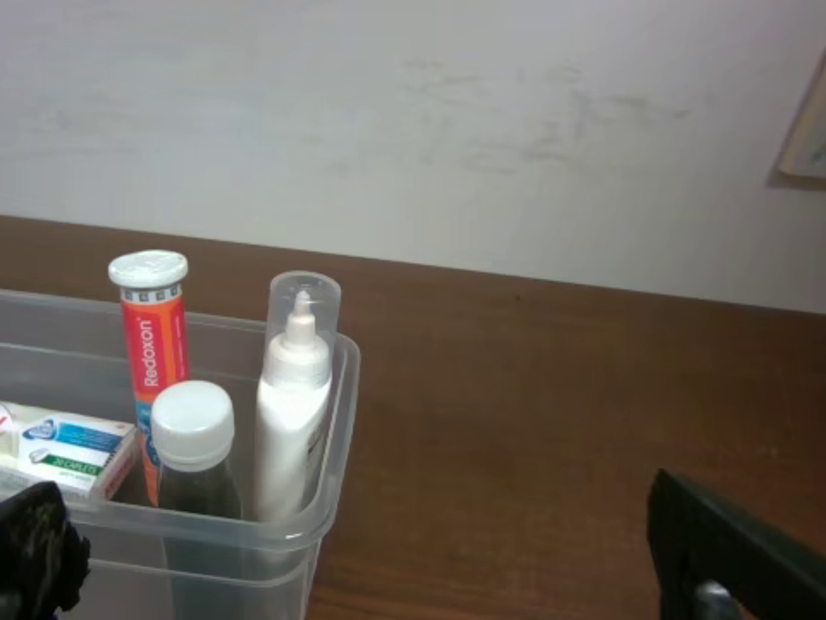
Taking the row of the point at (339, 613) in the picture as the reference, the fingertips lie above it.
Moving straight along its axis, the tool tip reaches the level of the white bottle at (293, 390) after 13.2 centimetres.
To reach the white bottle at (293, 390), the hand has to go left.
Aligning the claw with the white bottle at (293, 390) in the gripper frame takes 1.9 centimetres to the left and 6.1 centimetres down.
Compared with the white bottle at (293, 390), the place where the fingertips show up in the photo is lower.
